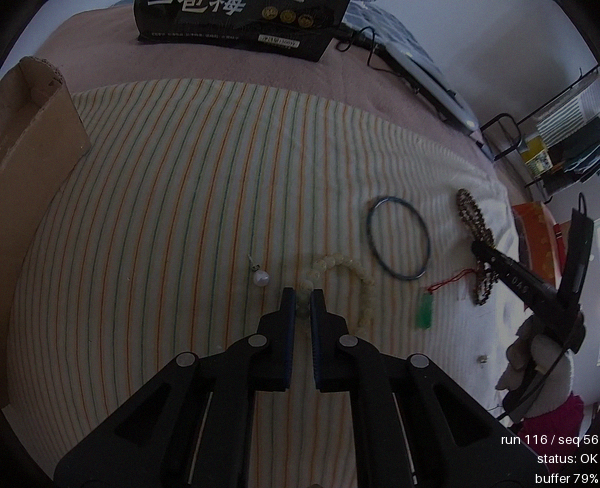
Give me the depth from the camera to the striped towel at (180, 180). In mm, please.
125 mm
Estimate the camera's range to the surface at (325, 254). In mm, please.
146 mm
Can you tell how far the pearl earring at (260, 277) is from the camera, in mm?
125 mm
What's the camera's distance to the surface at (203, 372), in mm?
63 mm
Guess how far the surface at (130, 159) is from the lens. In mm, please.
115 mm
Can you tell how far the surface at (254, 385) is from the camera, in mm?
64 mm
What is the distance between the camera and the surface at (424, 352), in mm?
154 mm
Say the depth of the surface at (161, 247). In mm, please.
111 mm
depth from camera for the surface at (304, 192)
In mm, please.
154 mm
